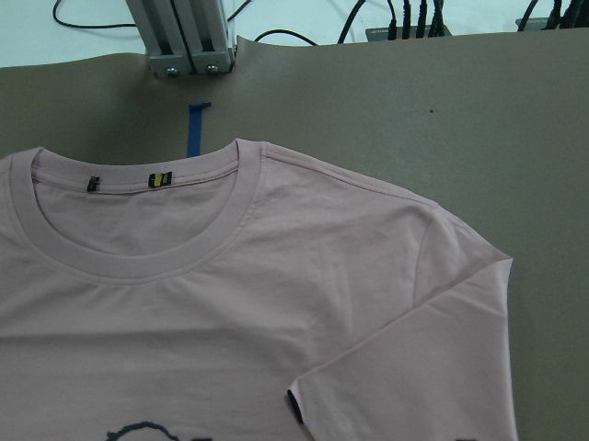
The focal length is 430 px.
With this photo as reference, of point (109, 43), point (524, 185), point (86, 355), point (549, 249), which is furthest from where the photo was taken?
point (109, 43)

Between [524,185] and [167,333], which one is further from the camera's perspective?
[524,185]

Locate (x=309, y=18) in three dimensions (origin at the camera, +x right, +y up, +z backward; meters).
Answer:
(0.017, 0.250, -0.531)

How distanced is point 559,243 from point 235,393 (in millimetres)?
234

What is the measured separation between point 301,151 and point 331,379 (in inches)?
6.46

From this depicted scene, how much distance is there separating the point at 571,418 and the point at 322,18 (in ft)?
1.57

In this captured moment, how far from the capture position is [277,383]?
0.834 feet

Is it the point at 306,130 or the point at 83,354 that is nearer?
the point at 83,354

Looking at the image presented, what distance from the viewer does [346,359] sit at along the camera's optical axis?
0.26m

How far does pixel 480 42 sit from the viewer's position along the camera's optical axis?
363 mm

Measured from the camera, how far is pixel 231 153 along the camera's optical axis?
0.32m

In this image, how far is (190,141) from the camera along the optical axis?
32.9 centimetres

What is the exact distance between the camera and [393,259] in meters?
0.28

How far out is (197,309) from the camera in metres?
0.27

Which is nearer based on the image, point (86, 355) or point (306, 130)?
point (86, 355)

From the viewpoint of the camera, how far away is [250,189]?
308 mm

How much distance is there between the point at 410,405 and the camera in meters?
0.25

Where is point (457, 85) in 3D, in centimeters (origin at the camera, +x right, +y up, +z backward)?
(13.1, 10.8, -34.5)

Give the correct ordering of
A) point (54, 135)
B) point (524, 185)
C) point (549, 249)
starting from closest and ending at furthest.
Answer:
point (549, 249) → point (524, 185) → point (54, 135)

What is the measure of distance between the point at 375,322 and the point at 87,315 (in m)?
0.18

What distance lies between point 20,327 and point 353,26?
464mm

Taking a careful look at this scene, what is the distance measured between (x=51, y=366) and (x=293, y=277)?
159 millimetres

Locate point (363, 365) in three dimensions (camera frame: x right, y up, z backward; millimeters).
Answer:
(41, -88, -256)
